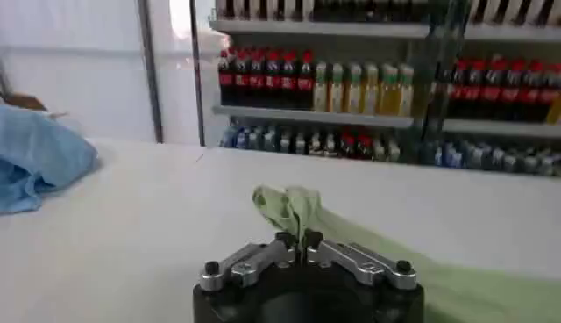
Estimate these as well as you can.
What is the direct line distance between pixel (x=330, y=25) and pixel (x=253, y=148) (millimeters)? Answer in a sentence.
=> The 3D distance between pixel (x=330, y=25) and pixel (x=253, y=148) comes to 628 mm.
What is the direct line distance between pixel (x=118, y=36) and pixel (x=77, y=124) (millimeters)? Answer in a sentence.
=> The 3D distance between pixel (x=118, y=36) and pixel (x=77, y=124) comes to 816 mm.
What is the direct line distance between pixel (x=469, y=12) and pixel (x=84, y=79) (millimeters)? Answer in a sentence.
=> The 3D distance between pixel (x=469, y=12) and pixel (x=84, y=79) comes to 2411 mm.
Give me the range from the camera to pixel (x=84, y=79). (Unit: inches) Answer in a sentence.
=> Pixel (x=84, y=79) sits 84.1 in from the camera.
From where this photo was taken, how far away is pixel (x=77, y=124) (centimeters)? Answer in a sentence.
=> The camera sees pixel (x=77, y=124) at a depth of 229.4 cm.
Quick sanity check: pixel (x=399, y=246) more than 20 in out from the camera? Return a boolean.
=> false
